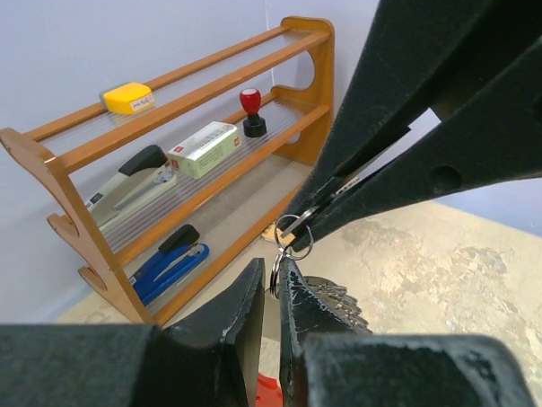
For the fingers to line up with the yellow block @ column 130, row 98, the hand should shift 168 mm to the left.
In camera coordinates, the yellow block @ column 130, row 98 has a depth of 382 mm.
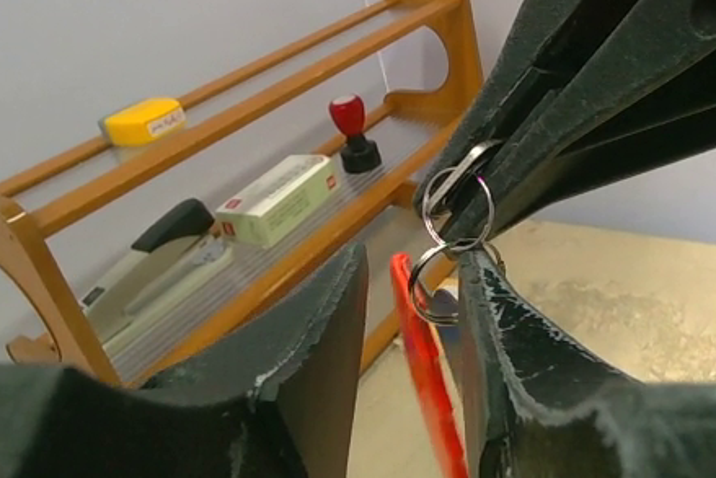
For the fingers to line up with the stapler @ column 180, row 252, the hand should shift 207 mm to the left.
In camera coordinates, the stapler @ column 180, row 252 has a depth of 513 mm.
